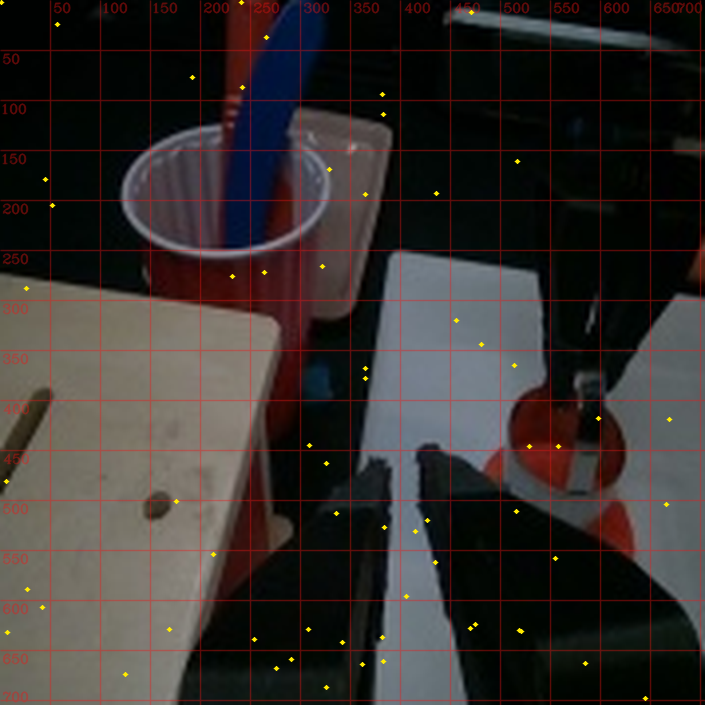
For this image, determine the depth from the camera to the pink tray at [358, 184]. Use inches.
19.7
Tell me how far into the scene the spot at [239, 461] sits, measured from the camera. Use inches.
7.4
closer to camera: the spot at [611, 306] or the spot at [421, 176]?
spot at [611, 306]
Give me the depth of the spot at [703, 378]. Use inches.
15.4
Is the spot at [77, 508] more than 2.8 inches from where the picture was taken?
Yes.
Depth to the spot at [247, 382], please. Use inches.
8.2
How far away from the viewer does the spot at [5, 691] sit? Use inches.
5.8
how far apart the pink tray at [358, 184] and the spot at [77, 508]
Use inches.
14.2
